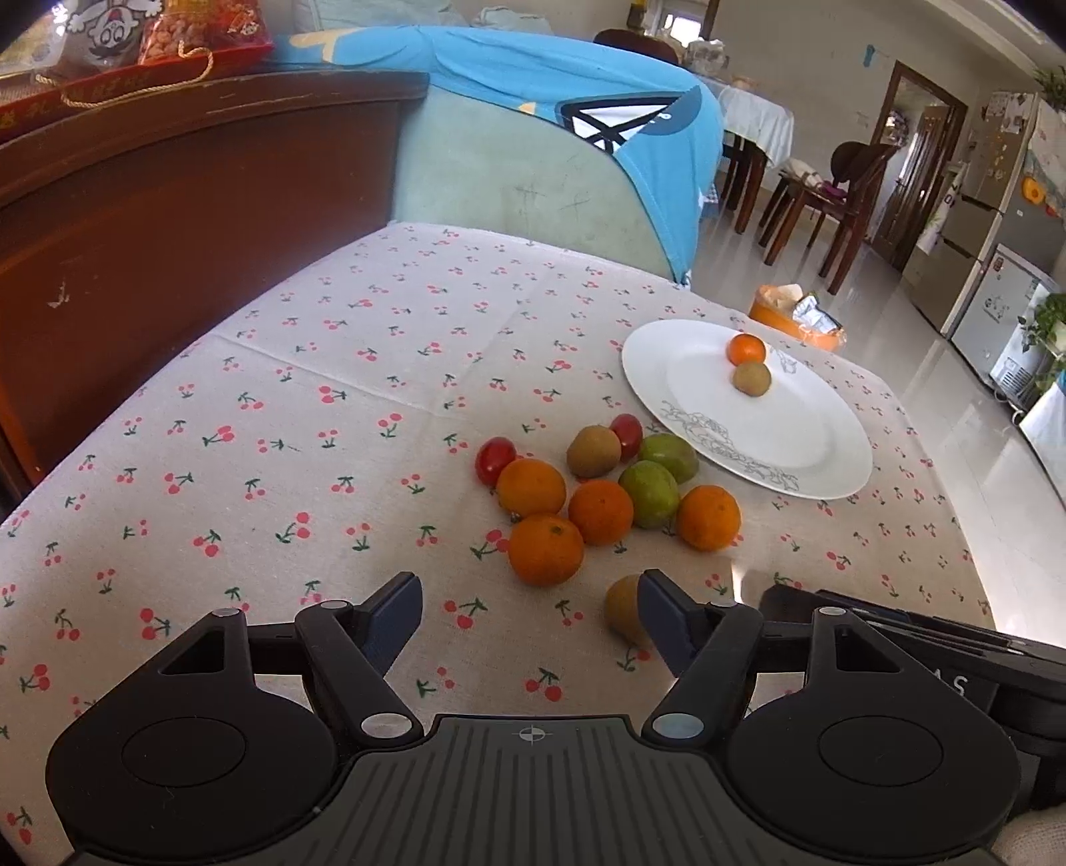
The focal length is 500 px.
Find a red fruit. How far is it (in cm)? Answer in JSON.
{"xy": [498, 452], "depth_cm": 23.6}
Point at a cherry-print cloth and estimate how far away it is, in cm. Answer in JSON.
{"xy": [294, 461], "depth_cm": 22.2}
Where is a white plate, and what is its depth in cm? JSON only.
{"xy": [793, 440], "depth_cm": 32.0}
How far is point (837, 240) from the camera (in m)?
1.919
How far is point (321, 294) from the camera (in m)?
0.333
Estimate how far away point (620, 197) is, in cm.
42.5
